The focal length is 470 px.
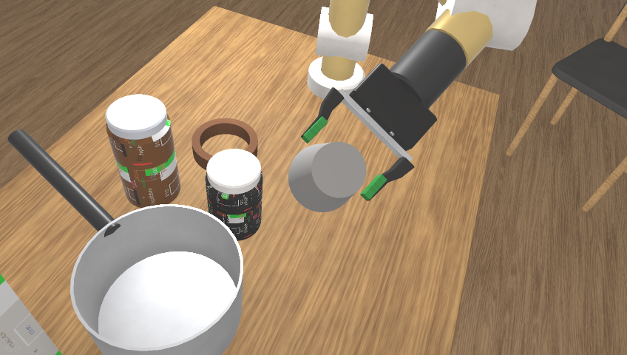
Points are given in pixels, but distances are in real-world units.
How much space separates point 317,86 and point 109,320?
50.1 cm

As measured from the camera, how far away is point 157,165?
1.917 ft

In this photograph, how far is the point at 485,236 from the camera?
1769 millimetres

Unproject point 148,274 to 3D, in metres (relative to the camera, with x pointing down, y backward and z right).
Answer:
(0.119, -0.576, -0.204)

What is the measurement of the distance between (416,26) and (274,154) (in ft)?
7.47

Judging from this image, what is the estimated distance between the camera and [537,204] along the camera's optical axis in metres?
1.91

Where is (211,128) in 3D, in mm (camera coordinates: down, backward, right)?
(-77, -736, -161)

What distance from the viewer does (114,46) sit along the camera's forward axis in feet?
7.56

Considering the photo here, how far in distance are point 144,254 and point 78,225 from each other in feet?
0.36

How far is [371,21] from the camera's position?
0.76 meters

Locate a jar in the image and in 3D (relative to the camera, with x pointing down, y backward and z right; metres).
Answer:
(235, 191), at (0.016, -0.547, -0.091)

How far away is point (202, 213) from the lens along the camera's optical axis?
0.54 m

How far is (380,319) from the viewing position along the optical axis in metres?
0.57

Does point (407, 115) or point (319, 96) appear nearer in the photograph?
point (407, 115)

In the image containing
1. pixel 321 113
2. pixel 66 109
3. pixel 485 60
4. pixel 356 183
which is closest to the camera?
pixel 356 183

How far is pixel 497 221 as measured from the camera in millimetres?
1824

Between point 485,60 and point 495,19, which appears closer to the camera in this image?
point 495,19

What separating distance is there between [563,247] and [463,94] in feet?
3.85

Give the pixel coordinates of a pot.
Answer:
(149, 272)
